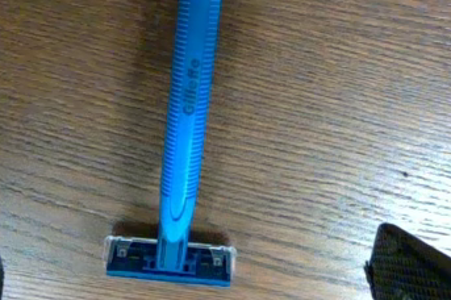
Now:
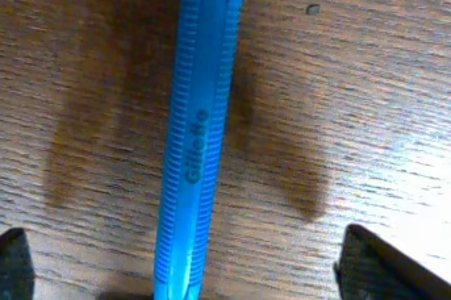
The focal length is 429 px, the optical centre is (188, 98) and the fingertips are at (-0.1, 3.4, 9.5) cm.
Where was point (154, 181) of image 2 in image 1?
[160, 126]
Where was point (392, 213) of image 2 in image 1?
[347, 153]
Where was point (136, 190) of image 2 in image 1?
[146, 133]
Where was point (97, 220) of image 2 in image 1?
[116, 158]
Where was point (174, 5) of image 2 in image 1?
out of view
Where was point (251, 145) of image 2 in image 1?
[234, 96]
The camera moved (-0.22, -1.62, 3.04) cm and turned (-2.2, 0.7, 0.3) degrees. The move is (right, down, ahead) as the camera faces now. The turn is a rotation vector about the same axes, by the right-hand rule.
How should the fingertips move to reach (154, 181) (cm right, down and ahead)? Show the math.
Match in image 1: (160, 126)
Lens distortion: small
Corrected for the turn = (160, 126) rotated by (2.2, -0.7, -0.3) degrees = (155, 110)
Disparity in y = 110 − 181 = -71 px
Pixels from centre = 110 − 98 = 12 px
Depth = (focal length × move down − pixels from centre × move ahead) ÷ disparity = (429 × (-1.62) − 12 × 3.04) ÷ (-71) = (-694.98 − 36.48) ÷ (-71) = -731.46 ÷ (-71) = 10.3 cm
Right of the camera = (x − centre x) × depth ÷ focal length = (154 − 188) × 10.3 ÷ 429 = -0.8 cm
Down from the camera = (y − centre y) × depth ÷ focal length = (181 − 98) × 10.3 ÷ 429 = 2.0 cm
Offset = (right, down, depth) − fingertips = (-0.8, 2.0, 10.3) − (-0.1, 3.4, 9.5) = (-0.7, -1.4, 0.8) cm
Would the fingertips close on that exact spot? maybe
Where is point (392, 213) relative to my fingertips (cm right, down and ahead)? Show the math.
Match in image 1: (347, 153)
Lens distortion: small
Corrected for the turn = (347, 153) rotated by (2.2, -0.7, -0.3) degrees = (341, 135)
Disparity in y = 135 − 213 = -78 px
Pixels from centre = 135 − 98 = 37 px
Depth = (focal length × move down − pixels from centre × move ahead) ÷ disparity = (429 × (-1.62) − 37 × 3.04) ÷ (-78) = (-694.98 − 112.48) ÷ (-78) = -807.46 ÷ (-78) = 10.4 cm
Right of the camera = (x − centre x) × depth ÷ focal length = (392 − 188) × 10.4 ÷ 429 = 4.9 cm
Down from the camera = (y − centre y) × depth ÷ focal length = (213 − 98) × 10.4 ÷ 429 = 2.8 cm
Offset = (right, down, depth) − fingertips = (4.9, 2.8, 10.4) − (-0.1, 3.4, 9.5) = (5.0, -0.6, 0.9) cm
Would the fingertips close on that exact spot? no
